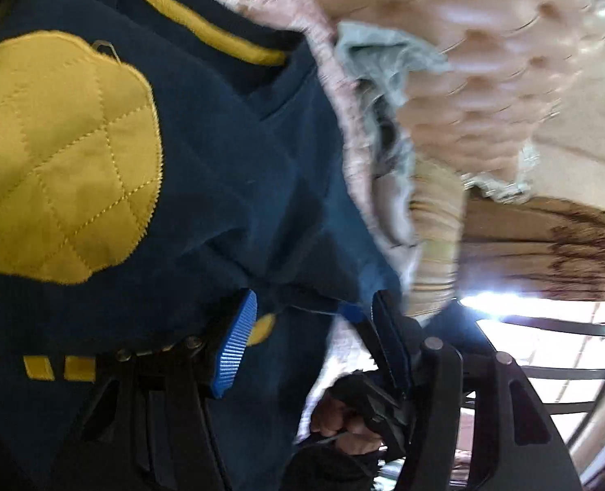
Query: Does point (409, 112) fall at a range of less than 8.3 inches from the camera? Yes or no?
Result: No.
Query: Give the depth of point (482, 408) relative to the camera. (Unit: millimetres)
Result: Approximately 51 millimetres.
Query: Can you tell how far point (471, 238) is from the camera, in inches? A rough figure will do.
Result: Approximately 41 inches.
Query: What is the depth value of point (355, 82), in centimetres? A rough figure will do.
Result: Approximately 32 centimetres.
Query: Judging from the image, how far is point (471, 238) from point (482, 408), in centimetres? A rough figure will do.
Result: Approximately 126 centimetres.
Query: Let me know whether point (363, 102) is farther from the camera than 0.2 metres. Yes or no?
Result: Yes.
